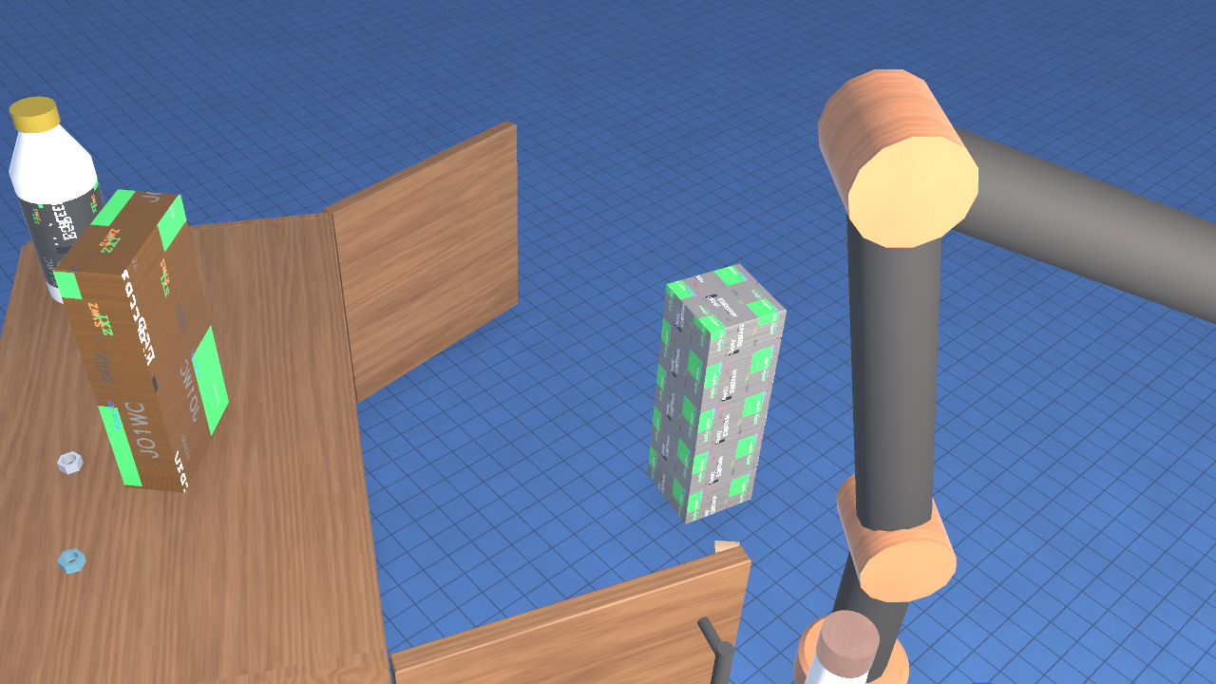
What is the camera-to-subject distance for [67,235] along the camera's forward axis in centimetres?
82.5

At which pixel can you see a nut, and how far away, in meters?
[70, 557], 0.677 meters

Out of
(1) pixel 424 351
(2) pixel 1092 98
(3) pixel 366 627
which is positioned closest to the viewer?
(3) pixel 366 627

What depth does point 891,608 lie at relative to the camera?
2.636 feet

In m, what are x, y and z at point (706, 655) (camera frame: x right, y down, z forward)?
(0.066, 0.211, 0.753)

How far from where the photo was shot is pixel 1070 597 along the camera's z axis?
981 millimetres

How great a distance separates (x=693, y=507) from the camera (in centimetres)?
101.4

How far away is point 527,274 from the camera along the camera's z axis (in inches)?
51.51

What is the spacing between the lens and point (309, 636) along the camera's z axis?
644mm

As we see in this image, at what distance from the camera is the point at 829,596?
96.9 cm

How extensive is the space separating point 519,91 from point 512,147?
0.558 metres

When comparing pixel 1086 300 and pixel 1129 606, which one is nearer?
pixel 1129 606

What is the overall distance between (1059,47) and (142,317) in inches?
65.61

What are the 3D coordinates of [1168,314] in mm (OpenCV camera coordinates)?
(655, -32, 1306)

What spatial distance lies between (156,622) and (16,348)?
0.294 m

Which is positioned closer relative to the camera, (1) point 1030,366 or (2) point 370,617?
(2) point 370,617

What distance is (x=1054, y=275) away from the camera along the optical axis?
1357 mm

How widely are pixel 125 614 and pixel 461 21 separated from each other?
1367 mm
